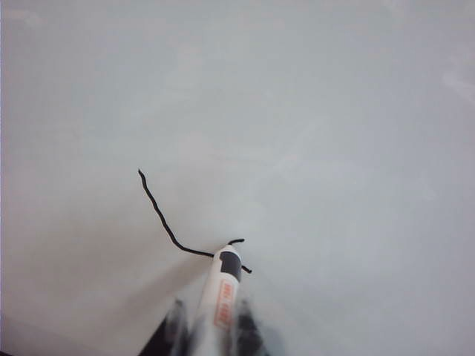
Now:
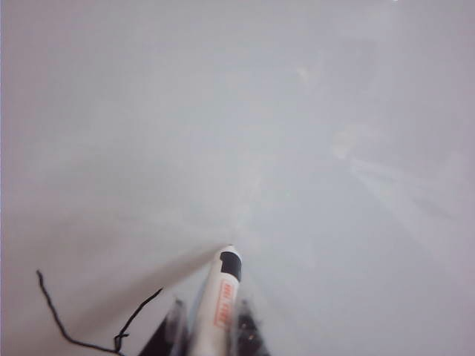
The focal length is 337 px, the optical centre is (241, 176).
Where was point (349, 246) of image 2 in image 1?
out of view
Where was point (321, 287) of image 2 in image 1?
out of view
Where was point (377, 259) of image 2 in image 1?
out of view
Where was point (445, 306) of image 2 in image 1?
out of view
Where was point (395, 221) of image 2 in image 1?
out of view
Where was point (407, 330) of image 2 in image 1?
out of view
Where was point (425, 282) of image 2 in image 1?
out of view
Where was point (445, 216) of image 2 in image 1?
out of view
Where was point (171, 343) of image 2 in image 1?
on the gripper
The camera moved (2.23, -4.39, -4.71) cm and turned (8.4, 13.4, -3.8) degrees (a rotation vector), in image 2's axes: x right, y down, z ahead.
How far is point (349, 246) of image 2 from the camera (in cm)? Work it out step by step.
Same point in image 1: out of view, so can't triangulate
Depth by eye ≈ 19.3 cm
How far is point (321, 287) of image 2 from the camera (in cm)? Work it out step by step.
Same point in image 1: out of view, so can't triangulate
Depth by eye ≈ 20.0 cm
